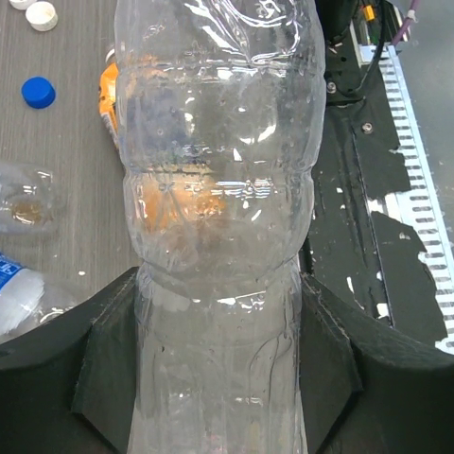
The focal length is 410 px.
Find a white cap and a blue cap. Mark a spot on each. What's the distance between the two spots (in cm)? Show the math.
White cap: pixel (44, 21), depth ≈ 43.5 cm
Blue cap: pixel (39, 94), depth ≈ 40.1 cm
Difference in the image plane ≈ 9.0 cm
Depth difference = 43.5 - 40.1 = 3.4 cm
Straight-line distance = sqrt(difference in the image plane^2 + depth difference^2) = sqrt(9.0^2 + 3.4^2) = 9.6 cm
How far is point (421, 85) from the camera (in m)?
0.423
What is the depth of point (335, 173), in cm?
38.8
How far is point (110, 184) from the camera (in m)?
0.382
